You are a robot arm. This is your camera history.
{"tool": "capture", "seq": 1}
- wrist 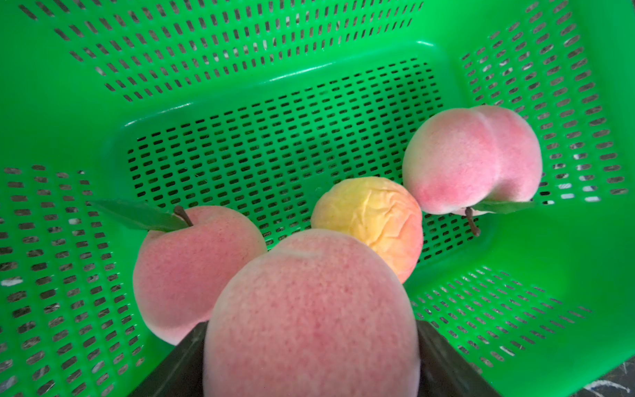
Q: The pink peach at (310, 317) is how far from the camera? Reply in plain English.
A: From where the picture was taken, the pink peach at (310, 317) is about 0.070 m away.
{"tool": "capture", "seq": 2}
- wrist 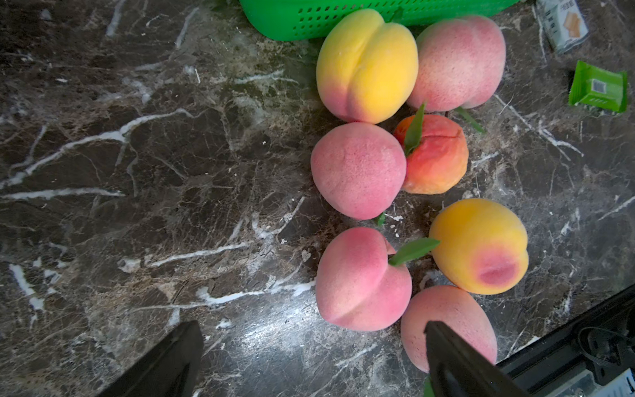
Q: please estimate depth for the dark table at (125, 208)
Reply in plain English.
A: In this image, the depth of the dark table at (125, 208) is roughly 0.193 m.
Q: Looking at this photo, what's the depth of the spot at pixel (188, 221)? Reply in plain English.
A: From the lens, the spot at pixel (188, 221) is about 0.205 m away.
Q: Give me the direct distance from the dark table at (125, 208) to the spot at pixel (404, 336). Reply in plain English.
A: The dark table at (125, 208) and the spot at pixel (404, 336) sit about 0.267 m from each other.
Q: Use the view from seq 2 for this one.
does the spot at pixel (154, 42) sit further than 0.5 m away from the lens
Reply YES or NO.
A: NO
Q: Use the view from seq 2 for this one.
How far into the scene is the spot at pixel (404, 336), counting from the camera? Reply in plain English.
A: Seen from the camera, the spot at pixel (404, 336) lies at a depth of 0.217 m.
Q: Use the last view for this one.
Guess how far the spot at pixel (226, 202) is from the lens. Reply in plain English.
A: The spot at pixel (226, 202) is at a depth of 0.212 m.
